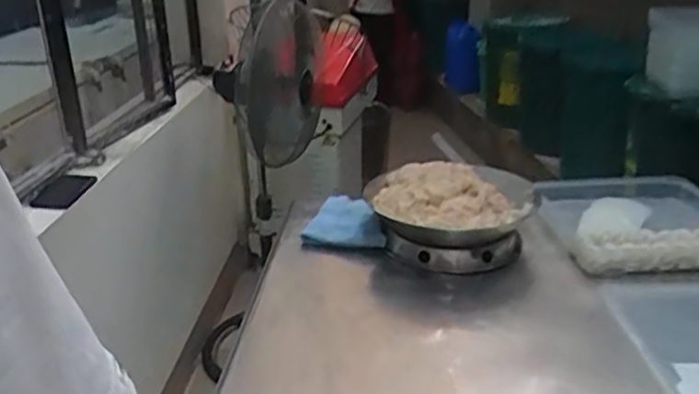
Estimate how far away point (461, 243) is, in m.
1.07
